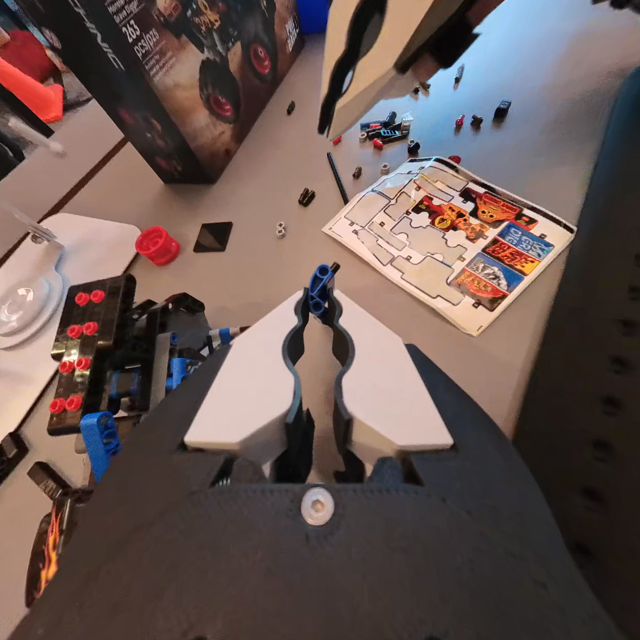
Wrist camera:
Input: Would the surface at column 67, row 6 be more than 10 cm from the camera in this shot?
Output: Yes
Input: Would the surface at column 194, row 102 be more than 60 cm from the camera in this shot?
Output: No
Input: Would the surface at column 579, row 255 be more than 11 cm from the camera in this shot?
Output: Yes
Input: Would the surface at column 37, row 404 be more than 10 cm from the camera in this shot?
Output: Yes
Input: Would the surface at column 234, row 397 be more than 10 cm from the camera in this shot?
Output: No
